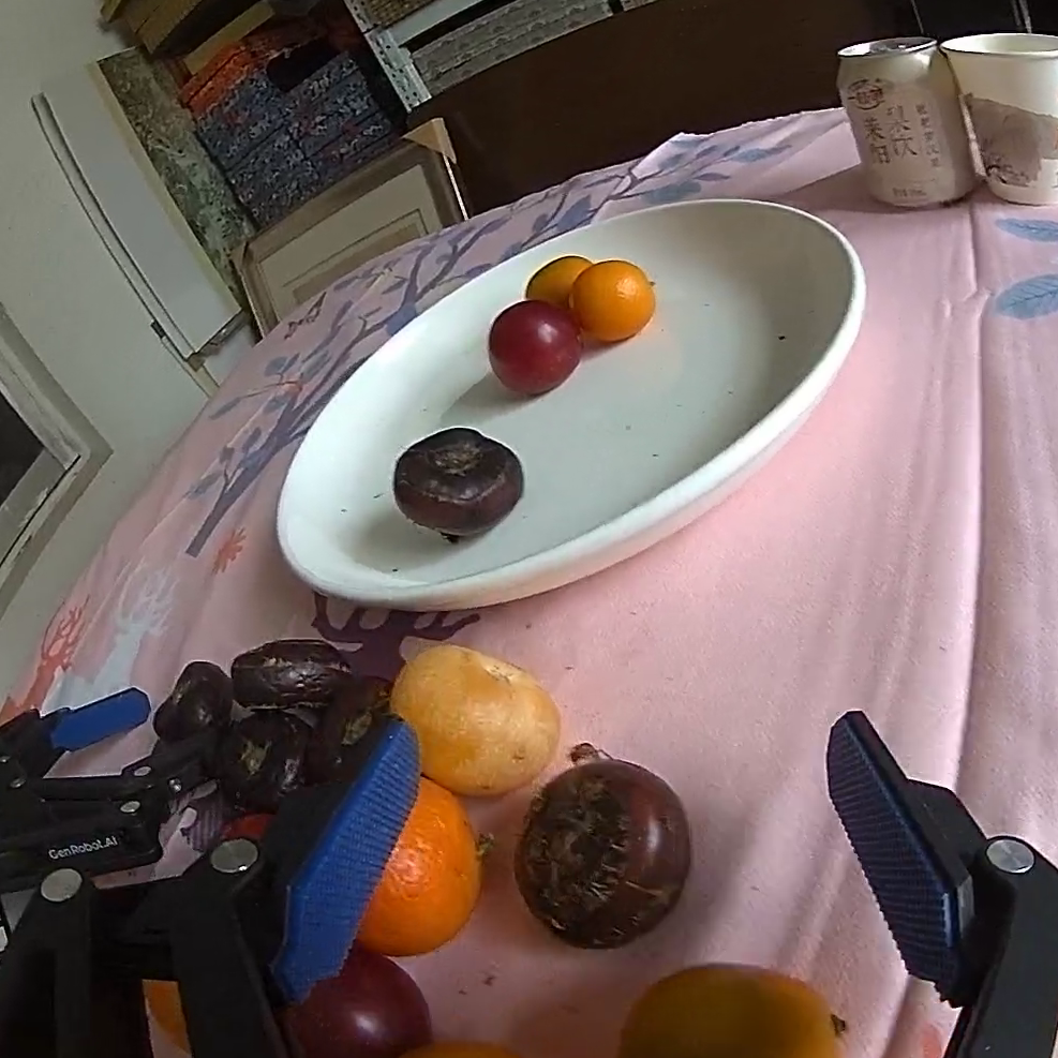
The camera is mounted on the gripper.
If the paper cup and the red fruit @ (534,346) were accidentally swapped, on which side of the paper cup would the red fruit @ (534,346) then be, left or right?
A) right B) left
A

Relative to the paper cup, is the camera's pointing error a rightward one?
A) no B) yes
A

